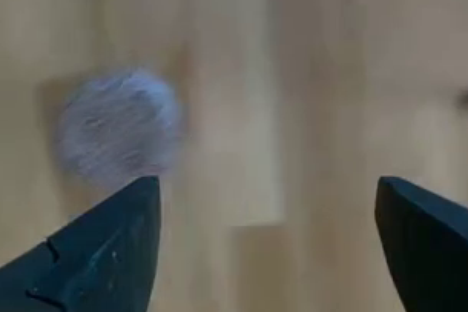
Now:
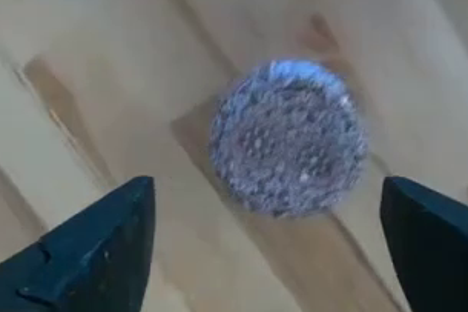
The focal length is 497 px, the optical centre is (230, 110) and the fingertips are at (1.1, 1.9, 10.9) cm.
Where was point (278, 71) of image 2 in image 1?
[137, 76]
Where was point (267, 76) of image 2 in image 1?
[128, 76]
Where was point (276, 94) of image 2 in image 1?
[127, 92]
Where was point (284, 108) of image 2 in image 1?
[128, 104]
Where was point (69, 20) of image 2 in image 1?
out of view
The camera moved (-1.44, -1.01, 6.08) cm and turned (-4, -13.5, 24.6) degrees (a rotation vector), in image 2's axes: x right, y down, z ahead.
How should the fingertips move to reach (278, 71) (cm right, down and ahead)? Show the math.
Same point in image 1: (137, 76)
Lens distortion: small
With the camera's turn undone = (137, 76) rotated by (4, 13.5, -24.6) degrees = (239, 60)
Disparity in x = 239 - 278 = -39 px
Pixels from centre = 239 - 230 = 9 px
Depth = (focal length · move right - pixels from centre · move ahead) / disparity = (497 · (-1.44) - 9 · 6.08) / (-39) = (-715.68 - 54.72) / (-39) = -770.4 / (-39) = 19.8 cm
Right of the camera = (x - centre x) · depth / focal length = (278 - 230) · 19.8 / 497 = 1.9 cm
Down from the camera = (y - centre y) · depth / focal length = (71 - 110) · 19.8 / 497 = -1.6 cm
Offset = (right, down, depth) - fingertips = (1.9, -1.6, 19.8) - (1.1, 1.9, 10.9) = (0.8, -3.5, 8.9) cm
Between the fingers? no
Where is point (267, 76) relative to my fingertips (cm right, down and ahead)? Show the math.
Same point in image 1: (128, 76)
Lens distortion: small
With the camera's turn undone = (128, 76) rotated by (4, 13.5, -24.6) degrees = (231, 63)
Disparity in x = 231 - 267 = -36 px
Pixels from centre = 231 - 230 = 1 px
Depth = (focal length · move right - pixels from centre · move ahead) / disparity = (497 · (-1.44) - 1 · 6.08) / (-36) = (-715.68 - 6.08) / (-36) = -721.76 / (-36) = 20.0 cm
Right of the camera = (x - centre x) · depth / focal length = (267 - 230) · 20.0 / 497 = 1.5 cm
Down from the camera = (y - centre y) · depth / focal length = (76 - 110) · 20.0 / 497 = -1.4 cm
Offset = (right, down, depth) - fingertips = (1.5, -1.4, 20.0) - (1.1, 1.9, 10.9) = (0.4, -3.3, 9.1) cm
Between the fingers? no
